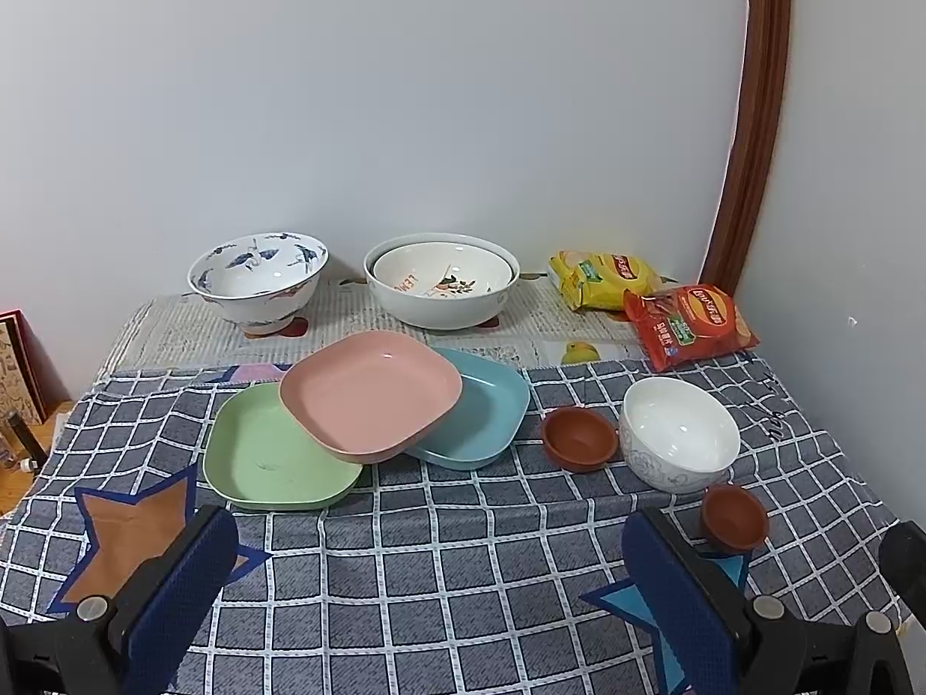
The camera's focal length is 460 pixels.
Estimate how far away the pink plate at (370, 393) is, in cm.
42.8
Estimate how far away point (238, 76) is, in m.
0.469
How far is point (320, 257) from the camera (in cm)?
56.0
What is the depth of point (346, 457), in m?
0.339
